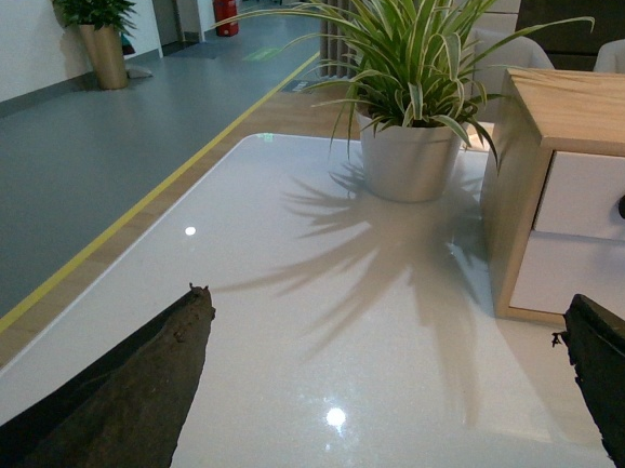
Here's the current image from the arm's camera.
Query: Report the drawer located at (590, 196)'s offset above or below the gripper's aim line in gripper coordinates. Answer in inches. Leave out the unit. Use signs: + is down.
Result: 4
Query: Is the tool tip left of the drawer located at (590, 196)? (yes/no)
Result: yes
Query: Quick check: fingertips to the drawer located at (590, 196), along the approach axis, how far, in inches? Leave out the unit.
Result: 10
